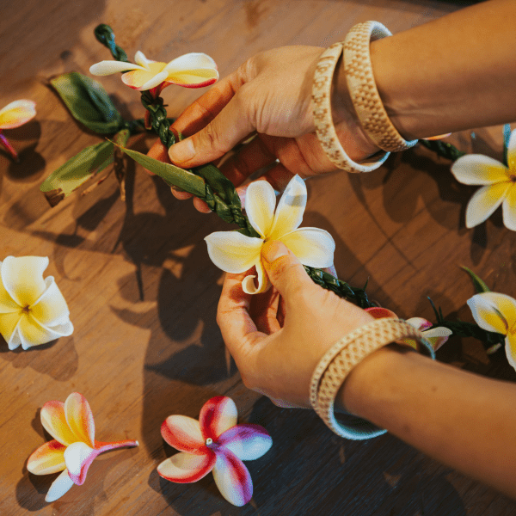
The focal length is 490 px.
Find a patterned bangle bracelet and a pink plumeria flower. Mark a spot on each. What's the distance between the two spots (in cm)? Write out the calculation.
Patterned bangle bracelet: pixel (326, 117), depth: about 27.0 cm
Pink plumeria flower: pixel (162, 72), depth: about 29.4 cm
Gap across the image: about 10.1 cm
Depth gap = 29.4 - 27.0 = 2.4 cm
Distance = sqrt(gap across the image^2 + depth gap^2) = sqrt(10.1^2 + 2.4^2) = 10.4 cm
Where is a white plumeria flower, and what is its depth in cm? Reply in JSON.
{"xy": [270, 229], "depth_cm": 28.8}
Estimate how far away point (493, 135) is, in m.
0.392
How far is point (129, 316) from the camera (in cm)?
35.3
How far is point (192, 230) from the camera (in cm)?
36.1
